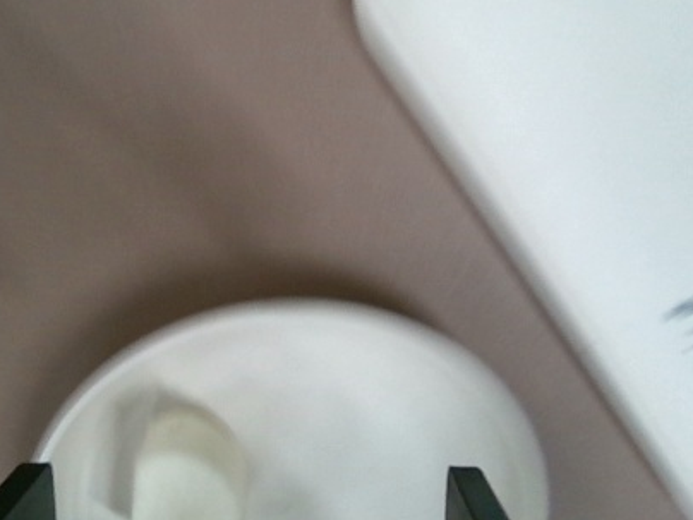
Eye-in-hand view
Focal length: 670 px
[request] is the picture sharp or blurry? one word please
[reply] blurry
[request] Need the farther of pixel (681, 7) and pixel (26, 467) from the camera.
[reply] Pixel (681, 7)
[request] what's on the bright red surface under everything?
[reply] the surface is actually a brownish colour, not bright red, and it has white items on it.
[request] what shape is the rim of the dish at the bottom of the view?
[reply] round, curved
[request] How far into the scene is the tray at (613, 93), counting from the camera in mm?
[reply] ~234 mm
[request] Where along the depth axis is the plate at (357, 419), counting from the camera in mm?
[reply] ~262 mm
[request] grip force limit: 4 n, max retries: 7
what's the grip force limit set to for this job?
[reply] the grip force limit is 4 n.
